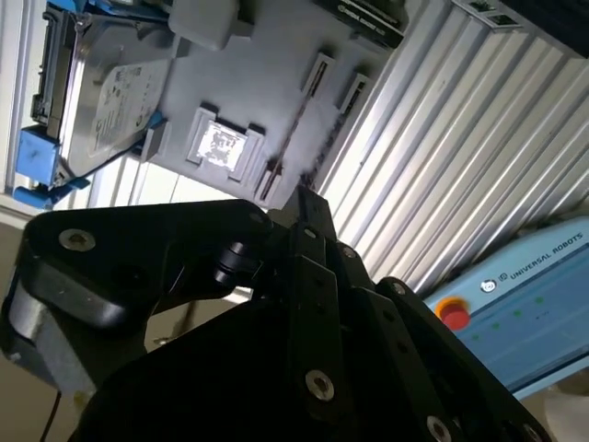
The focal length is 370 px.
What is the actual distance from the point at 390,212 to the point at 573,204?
20.2 centimetres

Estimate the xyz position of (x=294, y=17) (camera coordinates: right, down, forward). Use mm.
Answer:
(1, -169, 300)

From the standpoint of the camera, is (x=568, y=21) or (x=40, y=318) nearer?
(x=40, y=318)

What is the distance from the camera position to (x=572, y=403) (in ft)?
2.24

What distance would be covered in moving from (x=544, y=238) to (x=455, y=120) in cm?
15.9

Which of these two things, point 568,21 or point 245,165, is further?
point 245,165

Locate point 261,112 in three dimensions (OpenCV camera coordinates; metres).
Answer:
(-0.029, -0.099, 0.334)

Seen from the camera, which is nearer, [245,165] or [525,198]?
[245,165]

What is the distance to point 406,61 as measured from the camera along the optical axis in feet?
1.06

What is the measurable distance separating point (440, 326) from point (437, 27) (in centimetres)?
30.0

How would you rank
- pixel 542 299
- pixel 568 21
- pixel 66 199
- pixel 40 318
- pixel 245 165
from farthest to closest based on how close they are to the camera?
1. pixel 542 299
2. pixel 66 199
3. pixel 245 165
4. pixel 568 21
5. pixel 40 318

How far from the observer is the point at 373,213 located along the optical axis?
39.4cm

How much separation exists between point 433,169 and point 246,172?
0.623 ft

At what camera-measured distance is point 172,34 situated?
285 millimetres

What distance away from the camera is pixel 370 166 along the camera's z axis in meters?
0.37

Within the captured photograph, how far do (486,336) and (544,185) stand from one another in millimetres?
188

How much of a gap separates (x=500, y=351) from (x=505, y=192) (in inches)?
8.03

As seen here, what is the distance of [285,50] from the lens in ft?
1.02

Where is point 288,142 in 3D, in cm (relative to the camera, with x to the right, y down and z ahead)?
(-0.5, -7.4, 34.5)

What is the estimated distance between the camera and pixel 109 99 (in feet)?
0.75

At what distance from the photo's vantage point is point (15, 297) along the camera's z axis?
7.0 centimetres

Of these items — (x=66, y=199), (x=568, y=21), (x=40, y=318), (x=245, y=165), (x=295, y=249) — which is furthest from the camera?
(x=66, y=199)

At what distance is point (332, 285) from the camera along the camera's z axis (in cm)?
9.3
